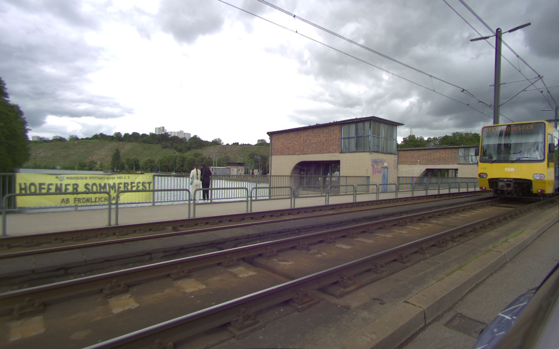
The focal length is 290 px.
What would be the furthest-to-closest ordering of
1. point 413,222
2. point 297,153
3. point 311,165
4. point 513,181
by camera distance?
point 311,165
point 297,153
point 513,181
point 413,222

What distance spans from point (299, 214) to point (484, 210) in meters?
6.99

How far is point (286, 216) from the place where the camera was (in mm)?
8838

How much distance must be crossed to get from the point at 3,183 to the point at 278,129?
22454 millimetres

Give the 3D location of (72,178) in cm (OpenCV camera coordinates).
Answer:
(-666, 24, 950)

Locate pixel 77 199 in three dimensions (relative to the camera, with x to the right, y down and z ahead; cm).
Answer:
(-658, 92, 960)

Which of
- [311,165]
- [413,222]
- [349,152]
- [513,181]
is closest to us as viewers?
[413,222]

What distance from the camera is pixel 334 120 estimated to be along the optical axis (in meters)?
24.6

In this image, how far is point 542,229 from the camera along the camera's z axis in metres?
7.02

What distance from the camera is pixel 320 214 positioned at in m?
8.23

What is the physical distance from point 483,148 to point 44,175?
1777cm

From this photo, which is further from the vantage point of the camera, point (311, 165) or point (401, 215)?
point (311, 165)

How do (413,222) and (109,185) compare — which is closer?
(413,222)

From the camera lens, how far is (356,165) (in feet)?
72.8

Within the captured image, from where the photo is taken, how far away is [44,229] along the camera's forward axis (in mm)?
6882

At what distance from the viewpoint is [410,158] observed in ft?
152

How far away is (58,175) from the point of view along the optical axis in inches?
368

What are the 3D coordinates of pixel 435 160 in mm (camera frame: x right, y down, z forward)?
(23974, -1616, 43500)

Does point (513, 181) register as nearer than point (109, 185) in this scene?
No

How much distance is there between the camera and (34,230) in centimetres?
689

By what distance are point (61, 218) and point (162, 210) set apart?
110 inches

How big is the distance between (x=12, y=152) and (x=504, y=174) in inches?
3294

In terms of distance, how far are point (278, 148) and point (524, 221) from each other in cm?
2268
